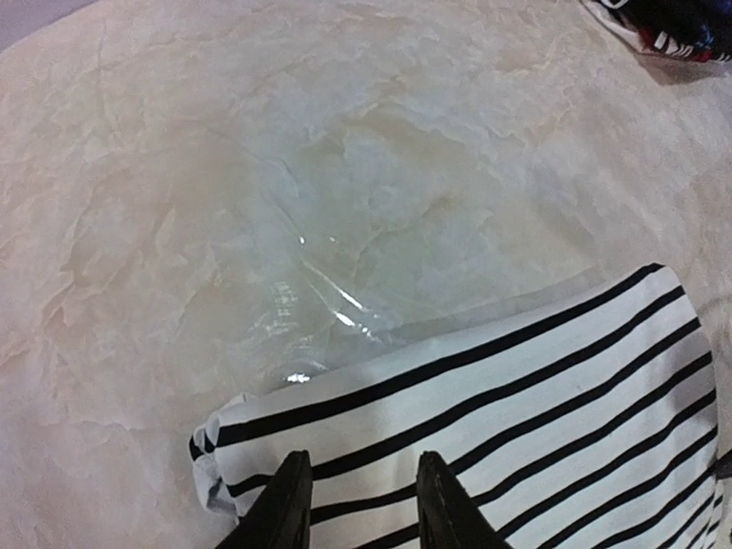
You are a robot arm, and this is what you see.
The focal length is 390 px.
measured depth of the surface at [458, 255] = 7 inches
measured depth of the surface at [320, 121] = 7 inches
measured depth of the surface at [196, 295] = 6 inches
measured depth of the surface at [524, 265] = 7 inches
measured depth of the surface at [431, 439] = 5 inches
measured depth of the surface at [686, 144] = 9 inches
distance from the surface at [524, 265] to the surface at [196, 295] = 6 inches
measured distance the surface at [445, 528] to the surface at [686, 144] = 13 inches
